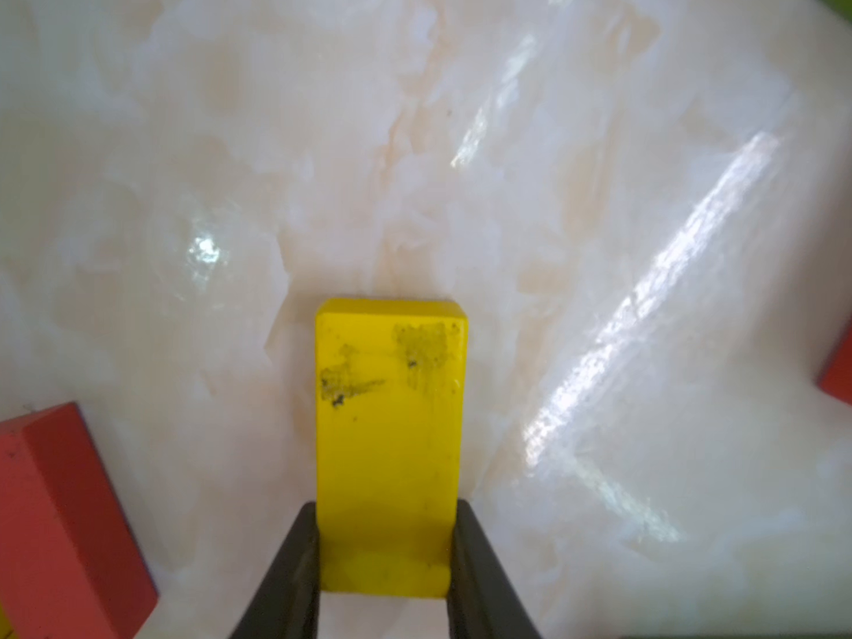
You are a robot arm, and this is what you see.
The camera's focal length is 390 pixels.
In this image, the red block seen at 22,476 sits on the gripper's left.
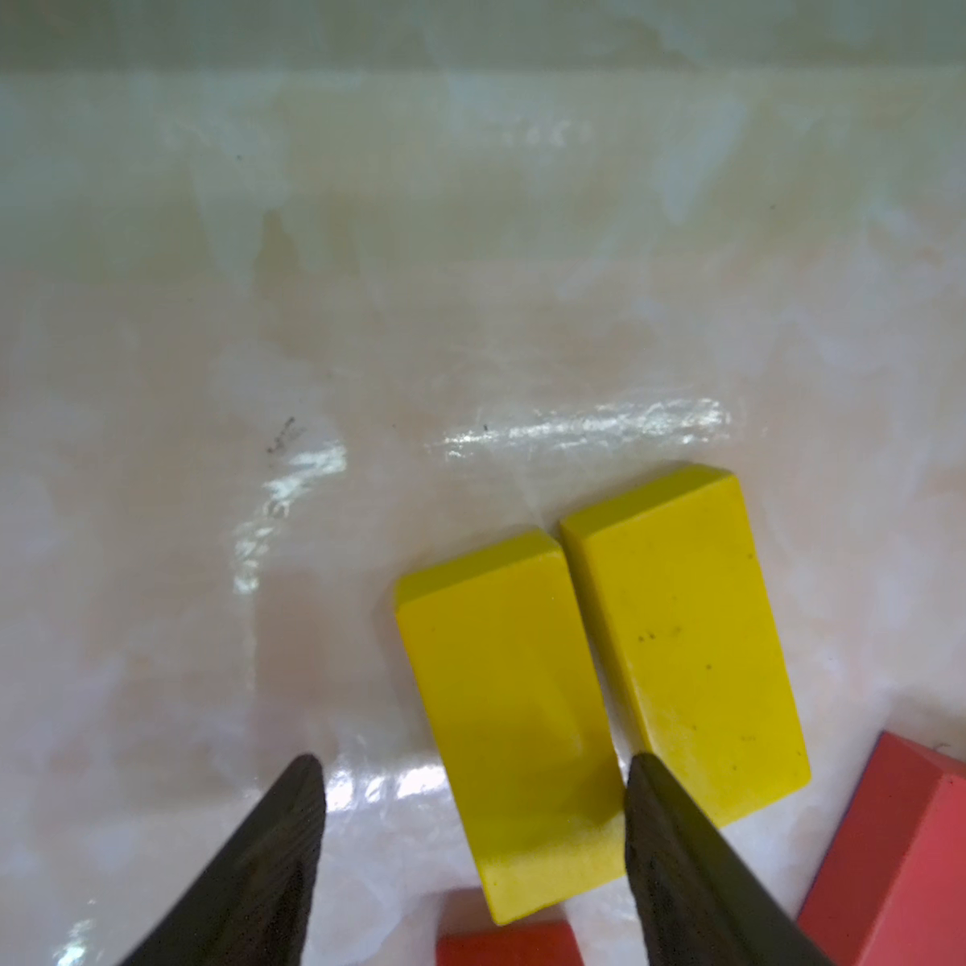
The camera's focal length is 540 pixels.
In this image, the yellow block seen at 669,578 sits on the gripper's right.
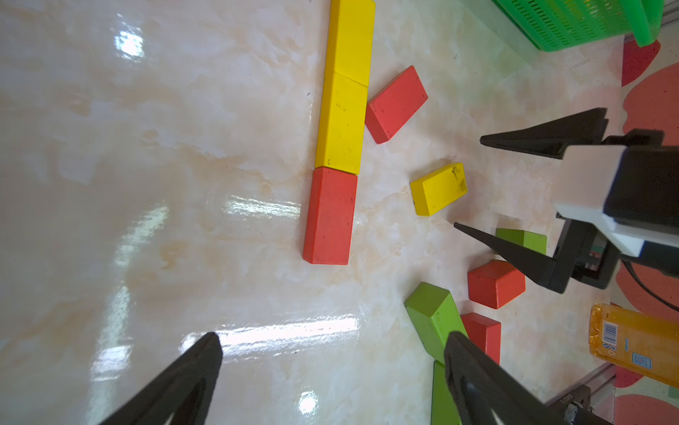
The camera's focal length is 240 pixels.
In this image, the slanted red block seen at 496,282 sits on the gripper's right.
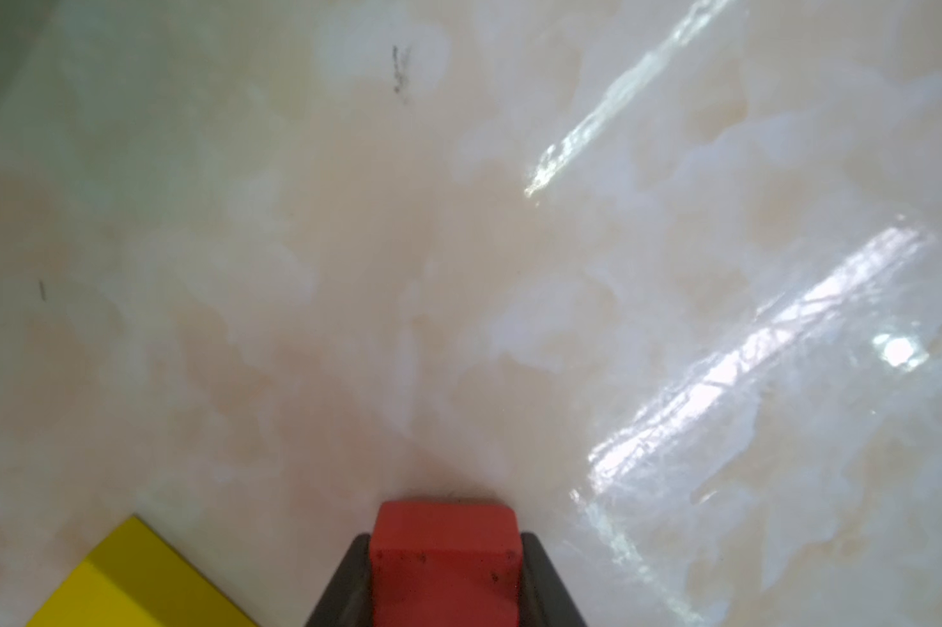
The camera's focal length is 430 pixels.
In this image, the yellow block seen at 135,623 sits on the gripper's left.
